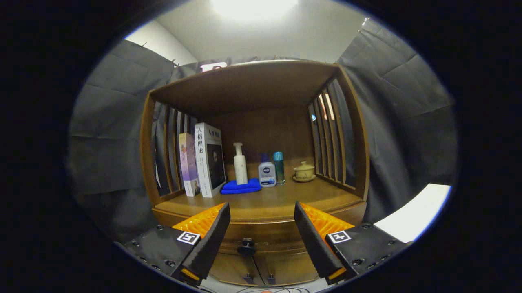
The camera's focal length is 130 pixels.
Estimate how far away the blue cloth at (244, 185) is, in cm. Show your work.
Real size ≈ 12.7 cm
Opposite edges: (222, 188), (260, 184)
Size in the image = √((260 − 222)² + (188 − 184)²) = 38 px
Depth = focal length × real size / size in the image = 130 × 12.7 / 38 = 43.4 cm
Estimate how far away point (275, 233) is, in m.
0.222
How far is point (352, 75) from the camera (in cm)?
88.4
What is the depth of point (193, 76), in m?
0.258
